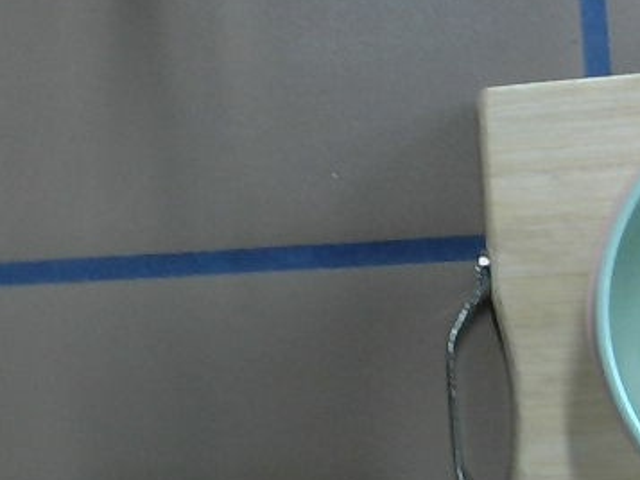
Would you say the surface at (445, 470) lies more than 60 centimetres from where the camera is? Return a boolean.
false
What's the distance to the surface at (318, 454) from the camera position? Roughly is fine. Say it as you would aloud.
thirty-three centimetres
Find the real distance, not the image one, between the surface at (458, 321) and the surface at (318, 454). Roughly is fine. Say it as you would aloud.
eight centimetres
